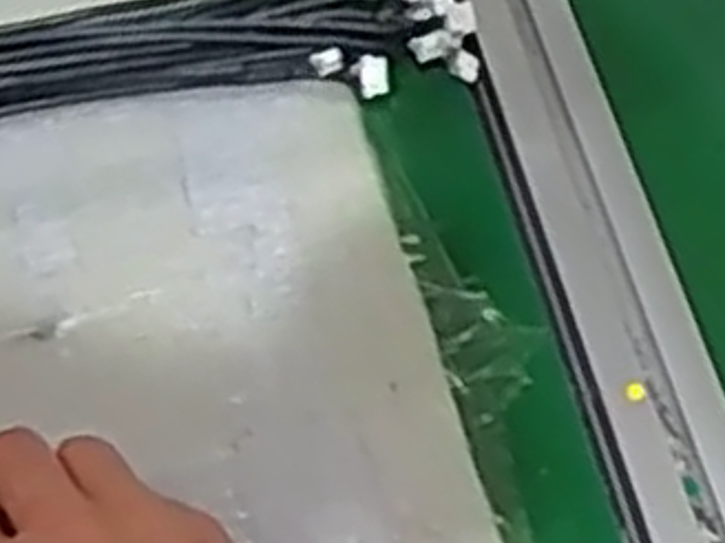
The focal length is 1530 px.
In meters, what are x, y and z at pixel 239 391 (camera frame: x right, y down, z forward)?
(-0.040, 0.039, 0.502)

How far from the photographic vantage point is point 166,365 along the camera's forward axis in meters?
0.511

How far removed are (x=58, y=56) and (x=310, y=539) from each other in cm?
22.0

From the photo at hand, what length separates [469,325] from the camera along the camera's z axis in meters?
0.520

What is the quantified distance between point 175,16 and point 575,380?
0.212 metres

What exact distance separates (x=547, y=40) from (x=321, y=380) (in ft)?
0.590

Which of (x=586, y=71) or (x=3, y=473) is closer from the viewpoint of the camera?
(x=3, y=473)

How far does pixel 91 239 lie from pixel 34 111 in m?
0.063

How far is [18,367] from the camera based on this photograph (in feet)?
1.695

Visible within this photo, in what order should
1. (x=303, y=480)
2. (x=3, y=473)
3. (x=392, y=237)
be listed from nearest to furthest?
(x=3, y=473)
(x=303, y=480)
(x=392, y=237)

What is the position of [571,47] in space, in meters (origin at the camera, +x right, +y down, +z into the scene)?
(0.081, -0.087, 0.588)

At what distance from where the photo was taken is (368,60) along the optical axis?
0.574 metres

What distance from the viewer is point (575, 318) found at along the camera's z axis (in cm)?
52.2

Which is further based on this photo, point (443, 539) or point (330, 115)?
point (330, 115)

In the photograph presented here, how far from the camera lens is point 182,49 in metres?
0.582

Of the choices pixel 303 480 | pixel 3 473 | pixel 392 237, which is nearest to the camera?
pixel 3 473

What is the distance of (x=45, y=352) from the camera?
1.698ft

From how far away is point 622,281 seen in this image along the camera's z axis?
540 mm

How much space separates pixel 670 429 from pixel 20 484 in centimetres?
21.1

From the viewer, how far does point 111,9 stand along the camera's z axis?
59.3 centimetres

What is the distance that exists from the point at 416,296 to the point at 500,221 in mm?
60

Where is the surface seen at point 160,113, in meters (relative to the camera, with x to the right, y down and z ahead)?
(-0.074, -0.058, 0.573)
